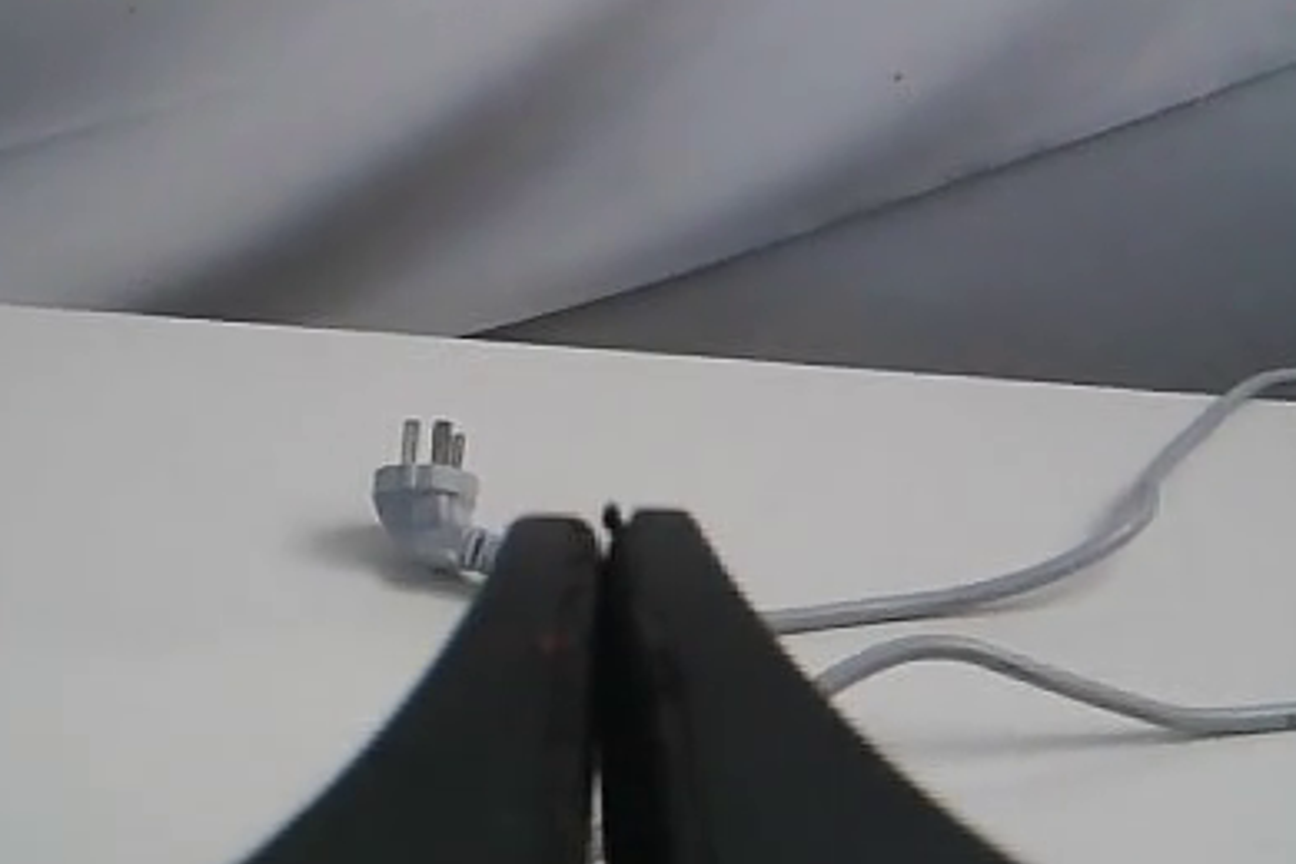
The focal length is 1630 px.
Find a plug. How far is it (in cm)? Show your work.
Position in the image: (420, 500)
Edge pixels: (379, 519), (476, 486)
Span in pixels = sqrt((476 - 379)**2 + (519 - 486)**2) = 102 px
Physical span ~ 3.4 cm
Depth = focal length * physical span / span in pixels = 1630 * 3.4 / 102 = 54.3 cm
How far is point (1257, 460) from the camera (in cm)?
66.3
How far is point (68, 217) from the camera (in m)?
0.906
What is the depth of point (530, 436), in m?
0.634
